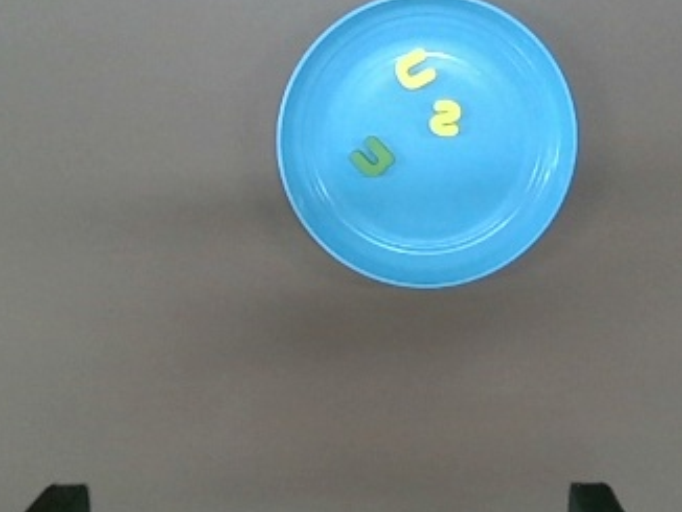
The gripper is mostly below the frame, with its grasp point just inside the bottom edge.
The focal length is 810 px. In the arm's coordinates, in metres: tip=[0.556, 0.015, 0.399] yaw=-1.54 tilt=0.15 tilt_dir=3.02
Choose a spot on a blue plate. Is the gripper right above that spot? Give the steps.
Blue plate: at (425, 113)
Spot straight below the gripper: (380, 148)
Gap right in the image ≈ 0.031 m
Gap up in the image ≈ 0.022 m
Image right, in the arm's axes = (cos(yaw), sin(yaw)) = (cos(-1.54), sin(-1.54)) = (0.031, -1.000)
Image up, in the arm's axes = (-sin(yaw), cos(yaw)) = (1.000, 0.031)
Move = gap right × image right + gap up × image up = 0.031 × (0.031, -1.000) + 0.022 × (1.000, 0.031) = (0.023, -0.030) m
Target = tip + move = (0.556, 0.015) + (0.023, -0.030) = (0.579, -0.015) m
Length of the move = √(0.023² + (-0.030)²) = 0.038 m
Lined up (within 0.02 m)? 0.038 ≥ 0.02, so no
